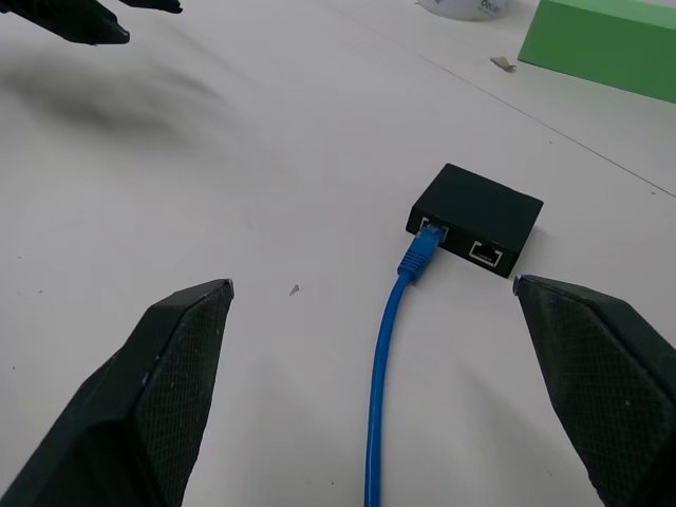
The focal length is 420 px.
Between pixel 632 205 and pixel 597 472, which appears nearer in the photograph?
pixel 597 472

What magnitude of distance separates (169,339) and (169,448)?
1.7 cm

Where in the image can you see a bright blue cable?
[382,349]

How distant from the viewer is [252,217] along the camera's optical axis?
21.2 cm

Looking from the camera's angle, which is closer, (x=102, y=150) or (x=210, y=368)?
(x=210, y=368)

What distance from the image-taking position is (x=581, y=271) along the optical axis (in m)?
0.20

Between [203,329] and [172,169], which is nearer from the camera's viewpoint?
[203,329]

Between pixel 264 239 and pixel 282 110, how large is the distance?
12.1 cm

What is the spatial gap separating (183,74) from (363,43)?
16.5 cm

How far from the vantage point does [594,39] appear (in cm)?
33.4

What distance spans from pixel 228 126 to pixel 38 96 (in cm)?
13.0

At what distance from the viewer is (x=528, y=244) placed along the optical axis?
21.2 centimetres

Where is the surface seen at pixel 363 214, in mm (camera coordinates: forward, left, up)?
(218, -16, 20)

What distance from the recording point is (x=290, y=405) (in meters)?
0.14

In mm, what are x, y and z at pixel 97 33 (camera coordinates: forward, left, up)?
(240, 137, 128)

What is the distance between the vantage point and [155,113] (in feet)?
0.89

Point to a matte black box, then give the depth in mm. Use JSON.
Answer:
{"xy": [475, 216], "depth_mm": 195}

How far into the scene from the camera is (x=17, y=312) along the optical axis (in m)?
0.17

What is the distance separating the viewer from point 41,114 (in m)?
0.26
